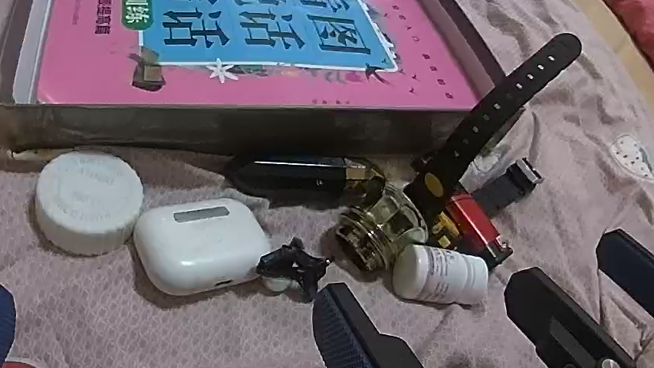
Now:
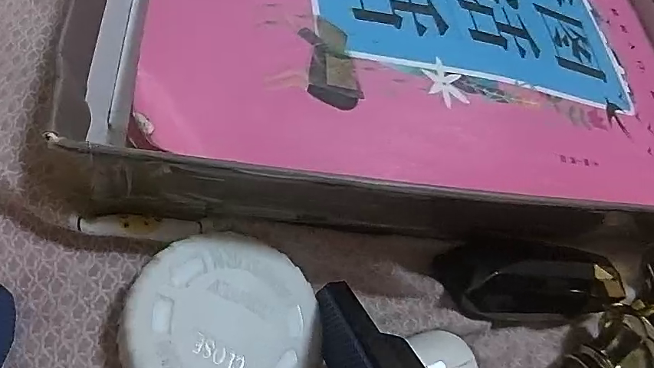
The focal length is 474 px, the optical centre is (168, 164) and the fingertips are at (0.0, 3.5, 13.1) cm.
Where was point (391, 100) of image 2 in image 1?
[183, 83]
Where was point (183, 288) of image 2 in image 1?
[65, 172]
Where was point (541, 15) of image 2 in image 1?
[312, 21]
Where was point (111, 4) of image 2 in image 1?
[24, 47]
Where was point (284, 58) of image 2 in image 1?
[119, 69]
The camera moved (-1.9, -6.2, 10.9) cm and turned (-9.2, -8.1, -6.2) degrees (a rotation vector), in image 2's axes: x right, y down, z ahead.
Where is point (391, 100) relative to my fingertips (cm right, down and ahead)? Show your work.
In image 1: (183, 83)
Lens distortion: too large to triangulate
Depth ≈ 13.7 cm
Right of the camera ≈ 7.1 cm
Down from the camera ≈ -2.0 cm
Offset = (right, down, depth) − fingertips = (7.1, -2.0, 13.7) − (0.0, 3.5, 13.1) = (7.1, -5.5, 0.6) cm
Is that point where the fingertips would close? no
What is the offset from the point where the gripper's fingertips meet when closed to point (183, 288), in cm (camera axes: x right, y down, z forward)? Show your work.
In image 1: (65, 172)
Lens distortion: small
With the camera's turn undone = (65, 172) rotated by (9.2, 8.1, 6.2) degrees = (137, 89)
Disparity in y = 89 − 288 = -199 px
Pixels from centre = 89 − 164 = -75 px
Depth = (focal length × move down − pixels from centre × move ahead) / disparity = (474 × (-6.2) − (-75) × 10.9) / (-199) = (-2938.8 − (-817.5)) / (-199) = -2121.3 / (-199) = 10.7 cm
Right of the camera = (x − centre x) × depth / focal length = (183 − 168) × 10.7 / 474 = 0.3 cm
Down from the camera = (y − centre y) × depth / focal length = (288 − 164) × 10.7 / 474 = 2.8 cm
Offset = (right, down, depth) − fingertips = (0.3, 2.8, 10.7) − (0.0, 3.5, 13.1) = (0.3, -0.7, -2.4) cm
Is that point where the fingertips would close? maybe
